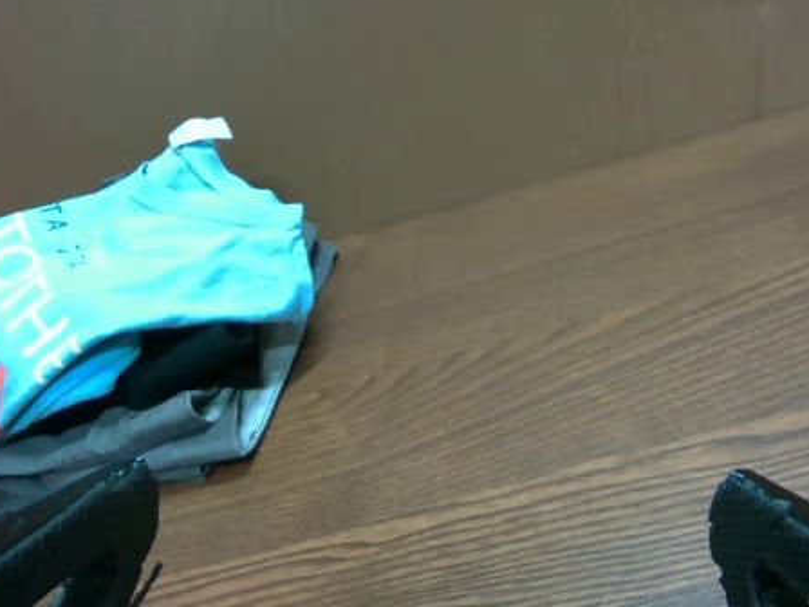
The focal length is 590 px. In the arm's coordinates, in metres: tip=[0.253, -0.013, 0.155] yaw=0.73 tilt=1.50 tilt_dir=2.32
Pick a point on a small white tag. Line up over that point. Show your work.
Small white tag: at (203, 129)
Where the gripper would land: below the picture
Gap right in the picture: about -0.194 m
Gap up in the picture: about 0.391 m
Picture right, in the arm's axes = (cos(yaw), sin(yaw)) = (cos(0.73), sin(0.73)) = (0.745, 0.667)
Picture up, in the arm's axes = (-sin(yaw), cos(yaw)) = (-0.667, 0.745)
Move = gap right * picture right + gap up * picture up = -0.194 * (0.745, 0.667) + 0.391 * (-0.667, 0.745) = (-0.405, 0.162) m
Target = tip + move = (0.253, -0.013) + (-0.405, 0.162) = (-0.152, 0.149) m
Distance to move = sqrt((-0.405)^2 + 0.162^2) = 0.436 m
Lined up already (within 0.02 m)? 0.436 >= 0.02, so no
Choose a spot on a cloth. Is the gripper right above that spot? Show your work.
Cloth: at (170, 252)
Where the gripper would land: below the picture
Gap right in the picture: about -0.197 m
Gap up in the picture: about 0.279 m
Picture right, in the arm's axes = (cos(yaw), sin(yaw)) = (cos(0.73), sin(0.73)) = (0.745, 0.667)
Picture up, in the arm's axes = (-sin(yaw), cos(yaw)) = (-0.667, 0.745)
Move = gap right * picture right + gap up * picture up = -0.197 * (0.745, 0.667) + 0.279 * (-0.667, 0.745) = (-0.333, 0.076) m
Target = tip + move = (0.253, -0.013) + (-0.333, 0.076) = (-0.080, 0.063) m
Distance to move = sqrt((-0.333)^2 + 0.076^2) = 0.342 m
Lined up (within 0.02 m)? 0.342 >= 0.02, so no
